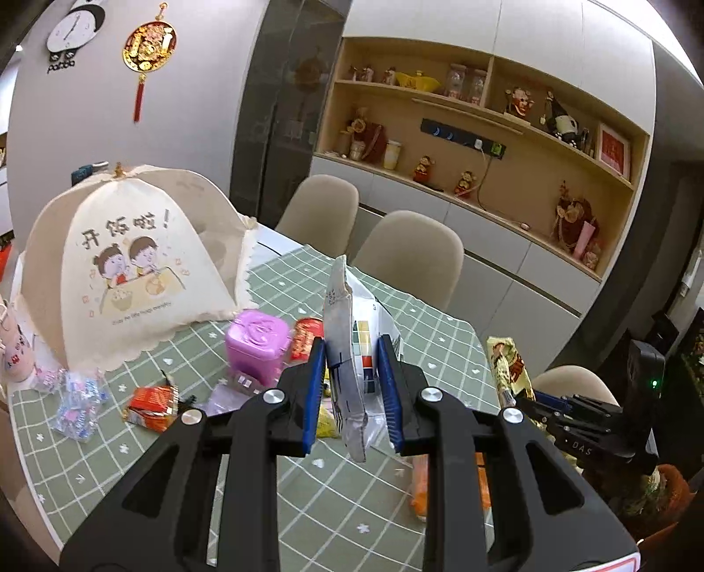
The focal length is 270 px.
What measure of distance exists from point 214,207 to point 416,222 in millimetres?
726

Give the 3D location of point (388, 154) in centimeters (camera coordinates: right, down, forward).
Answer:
(22.5, -74.6, 143.7)

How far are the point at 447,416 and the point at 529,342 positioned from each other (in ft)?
4.590

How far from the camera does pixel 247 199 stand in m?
1.879

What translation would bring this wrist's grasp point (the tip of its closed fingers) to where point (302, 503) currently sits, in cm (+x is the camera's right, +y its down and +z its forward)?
(-5.7, 23.6, 11.4)

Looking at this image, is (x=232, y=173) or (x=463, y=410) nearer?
(x=463, y=410)

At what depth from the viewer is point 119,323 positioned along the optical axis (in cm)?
32.0

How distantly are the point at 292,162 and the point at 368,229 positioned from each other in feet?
2.229

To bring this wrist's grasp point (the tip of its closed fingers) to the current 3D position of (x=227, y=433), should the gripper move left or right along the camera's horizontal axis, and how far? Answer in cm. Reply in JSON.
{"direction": "left", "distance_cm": 3.4}

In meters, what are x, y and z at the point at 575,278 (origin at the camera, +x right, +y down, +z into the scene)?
(1.032, -0.017, 0.914)

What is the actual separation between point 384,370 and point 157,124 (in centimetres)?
197.1

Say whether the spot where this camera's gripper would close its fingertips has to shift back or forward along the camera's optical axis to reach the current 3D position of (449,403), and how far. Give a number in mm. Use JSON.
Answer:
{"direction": "back", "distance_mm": 59}

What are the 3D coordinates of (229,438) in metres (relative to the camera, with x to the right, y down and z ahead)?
(-0.034, 0.043, 0.061)

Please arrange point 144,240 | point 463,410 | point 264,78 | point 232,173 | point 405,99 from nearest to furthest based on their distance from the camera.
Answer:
1. point 463,410
2. point 144,240
3. point 405,99
4. point 264,78
5. point 232,173

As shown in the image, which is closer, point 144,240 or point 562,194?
point 144,240

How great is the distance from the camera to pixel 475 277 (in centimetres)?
118.9

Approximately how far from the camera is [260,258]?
2.320 ft

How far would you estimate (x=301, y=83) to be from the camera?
4.297 ft

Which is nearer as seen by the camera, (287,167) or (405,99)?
(405,99)

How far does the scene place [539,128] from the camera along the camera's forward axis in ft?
2.884

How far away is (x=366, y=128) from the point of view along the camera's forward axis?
146.0cm

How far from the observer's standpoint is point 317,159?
1.440m

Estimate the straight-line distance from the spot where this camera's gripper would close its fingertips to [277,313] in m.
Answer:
0.440

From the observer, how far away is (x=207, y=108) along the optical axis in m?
1.422

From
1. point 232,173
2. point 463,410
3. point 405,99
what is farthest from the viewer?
point 232,173

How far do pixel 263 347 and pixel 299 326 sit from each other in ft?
0.359

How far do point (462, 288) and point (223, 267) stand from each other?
1.069 meters
